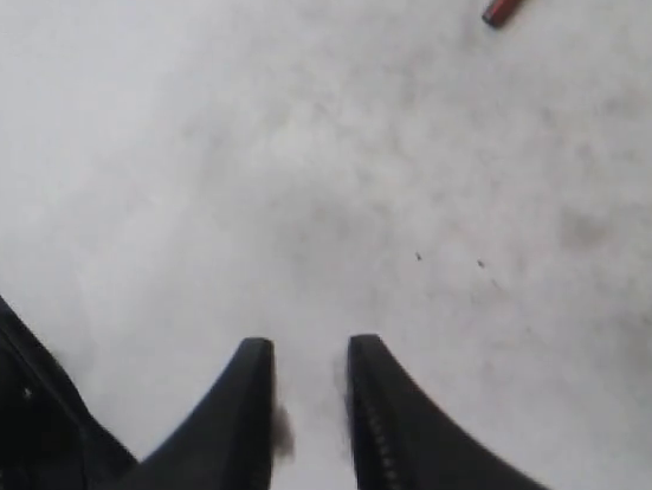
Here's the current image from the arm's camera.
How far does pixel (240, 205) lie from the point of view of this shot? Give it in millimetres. 330 millimetres
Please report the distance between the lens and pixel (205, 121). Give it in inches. 13.5 inches
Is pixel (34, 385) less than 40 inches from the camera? Yep
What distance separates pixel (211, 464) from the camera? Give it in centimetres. 7.4 centimetres
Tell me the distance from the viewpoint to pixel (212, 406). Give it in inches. 3.5 inches
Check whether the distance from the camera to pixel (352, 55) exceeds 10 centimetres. Yep
